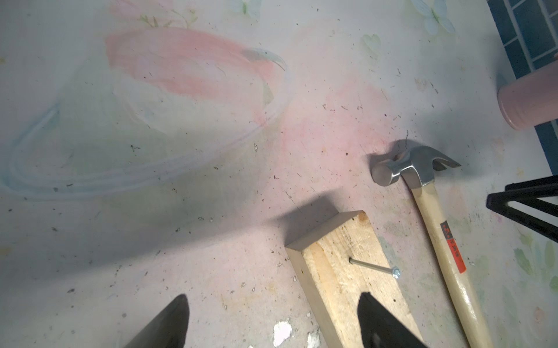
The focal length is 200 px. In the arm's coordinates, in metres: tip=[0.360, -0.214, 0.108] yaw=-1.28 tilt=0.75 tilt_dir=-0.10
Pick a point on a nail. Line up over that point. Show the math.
Nail: pixel (372, 268)
Going straight down, the gripper lands at: (239, 265)
Error right in the image ≈ 0.113 m
Error up in the image ≈ -0.002 m
Image right, in the arm's axes = (cos(yaw), sin(yaw)) = (cos(-1.28), sin(-1.28)) = (0.287, -0.958)
Image up, in the arm's axes = (-sin(yaw), cos(yaw)) = (0.958, 0.287)
Move = error right × image right + error up × image up = 0.113 × (0.287, -0.958) + (-0.002) × (0.958, 0.287) = (0.031, -0.109) m
Goal = tip + move = (0.360, -0.214) + (0.031, -0.109) = (0.391, -0.323) m
Distance to move = √(0.031² + (-0.109)²) = 0.113 m
Already lined up (within 0.02 m)? 0.113 ≥ 0.02, so no
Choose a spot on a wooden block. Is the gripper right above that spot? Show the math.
Wooden block: pixel (341, 271)
Going straight down, the gripper lands at: (239, 265)
Error right in the image ≈ 0.084 m
Error up in the image ≈ -0.003 m
Image right, in the arm's axes = (cos(yaw), sin(yaw)) = (cos(-1.28), sin(-1.28)) = (0.287, -0.958)
Image up, in the arm's axes = (-sin(yaw), cos(yaw)) = (0.958, 0.287)
Move = error right × image right + error up × image up = 0.084 × (0.287, -0.958) + (-0.003) × (0.958, 0.287) = (0.021, -0.081) m
Goal = tip + move = (0.360, -0.214) + (0.021, -0.081) = (0.381, -0.295) m
Distance to move = √(0.021² + (-0.081)²) = 0.084 m
Lined up (within 0.02 m)? 0.084 ≥ 0.02, so no
